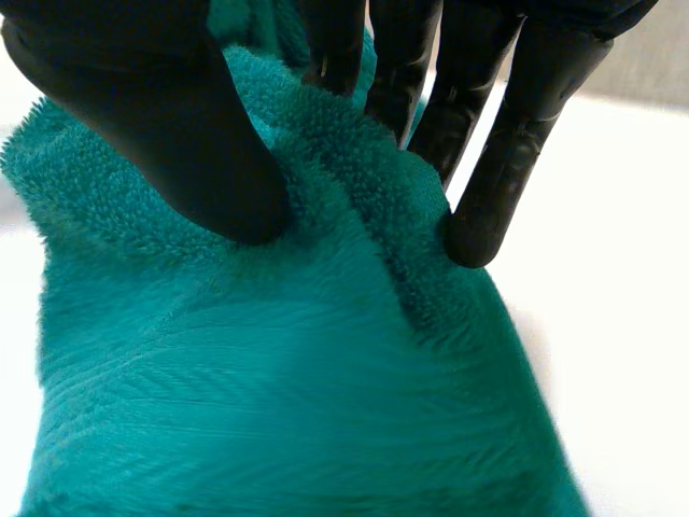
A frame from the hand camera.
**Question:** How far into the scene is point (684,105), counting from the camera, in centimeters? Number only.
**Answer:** 55.0

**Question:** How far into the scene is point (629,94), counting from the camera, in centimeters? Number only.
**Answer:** 57.9

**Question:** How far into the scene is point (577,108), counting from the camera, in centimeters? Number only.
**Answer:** 53.8

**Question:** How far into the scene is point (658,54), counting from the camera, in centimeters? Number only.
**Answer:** 54.4

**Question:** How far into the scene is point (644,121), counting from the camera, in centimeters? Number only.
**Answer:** 49.7

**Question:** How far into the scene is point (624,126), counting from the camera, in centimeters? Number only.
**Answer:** 48.7

